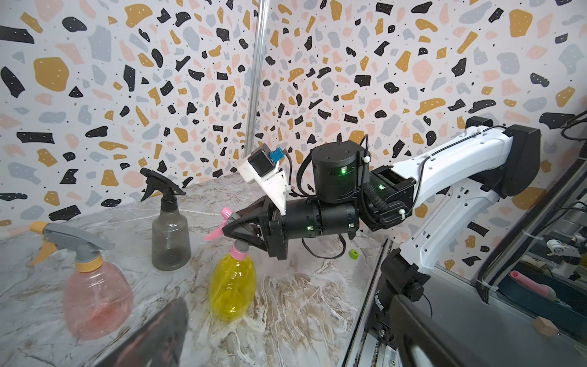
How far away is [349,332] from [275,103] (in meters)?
0.816

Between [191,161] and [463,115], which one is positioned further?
[191,161]

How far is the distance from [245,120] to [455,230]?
2.832 ft

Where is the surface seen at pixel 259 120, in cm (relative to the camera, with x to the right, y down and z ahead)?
(-14.7, -31.5, 96.8)

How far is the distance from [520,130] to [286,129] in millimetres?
719

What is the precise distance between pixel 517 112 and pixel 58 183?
119.9cm

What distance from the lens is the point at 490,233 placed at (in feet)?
2.069

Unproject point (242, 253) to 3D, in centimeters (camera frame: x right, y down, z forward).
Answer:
(-8.7, 10.7, 37.6)

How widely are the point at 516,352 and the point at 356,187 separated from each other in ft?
2.053

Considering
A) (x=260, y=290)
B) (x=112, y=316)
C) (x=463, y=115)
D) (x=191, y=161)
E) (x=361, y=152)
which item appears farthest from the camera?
(x=191, y=161)

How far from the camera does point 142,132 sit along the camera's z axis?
0.629 meters

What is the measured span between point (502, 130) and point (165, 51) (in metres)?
0.809

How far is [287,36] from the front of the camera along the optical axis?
0.796 meters

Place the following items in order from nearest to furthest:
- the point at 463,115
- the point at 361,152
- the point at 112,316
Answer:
1. the point at 361,152
2. the point at 112,316
3. the point at 463,115

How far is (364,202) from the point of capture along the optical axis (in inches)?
11.23

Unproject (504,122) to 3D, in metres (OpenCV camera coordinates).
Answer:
(0.587, -0.177, 0.561)

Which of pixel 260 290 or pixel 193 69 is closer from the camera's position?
pixel 260 290

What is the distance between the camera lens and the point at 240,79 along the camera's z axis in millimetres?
848

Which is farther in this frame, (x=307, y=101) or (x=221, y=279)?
(x=307, y=101)

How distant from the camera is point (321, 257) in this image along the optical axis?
24.39 inches

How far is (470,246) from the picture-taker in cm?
66.6

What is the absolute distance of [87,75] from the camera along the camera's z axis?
48.7 cm

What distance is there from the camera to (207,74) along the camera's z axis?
0.726 m
